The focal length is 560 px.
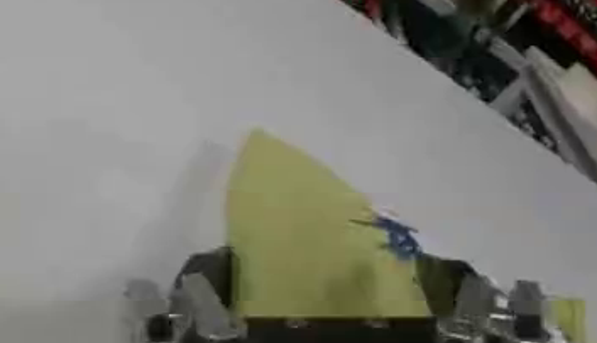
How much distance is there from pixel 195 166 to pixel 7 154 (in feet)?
0.255

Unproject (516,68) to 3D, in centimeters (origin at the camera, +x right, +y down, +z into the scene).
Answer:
(49.7, -23.6, 126.0)

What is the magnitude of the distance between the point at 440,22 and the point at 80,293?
129.1cm

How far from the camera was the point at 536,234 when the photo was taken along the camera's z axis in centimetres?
42.8

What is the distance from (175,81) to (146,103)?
0.091 feet

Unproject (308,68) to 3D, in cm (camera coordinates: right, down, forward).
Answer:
(0.7, -6.9, 37.2)

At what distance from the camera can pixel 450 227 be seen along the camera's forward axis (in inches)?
13.94

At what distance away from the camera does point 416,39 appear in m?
1.387

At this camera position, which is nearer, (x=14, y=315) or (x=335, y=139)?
(x=14, y=315)

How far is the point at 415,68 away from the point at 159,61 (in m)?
0.285

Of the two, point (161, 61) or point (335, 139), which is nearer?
point (161, 61)

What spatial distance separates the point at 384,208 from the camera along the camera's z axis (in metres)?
0.320

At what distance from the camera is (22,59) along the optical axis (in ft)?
0.727

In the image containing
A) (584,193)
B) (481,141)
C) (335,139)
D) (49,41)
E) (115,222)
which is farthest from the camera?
(584,193)

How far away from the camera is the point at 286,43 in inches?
14.76

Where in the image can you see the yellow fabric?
(300, 228)

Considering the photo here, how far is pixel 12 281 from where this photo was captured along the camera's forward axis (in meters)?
0.168

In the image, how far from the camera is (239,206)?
247mm
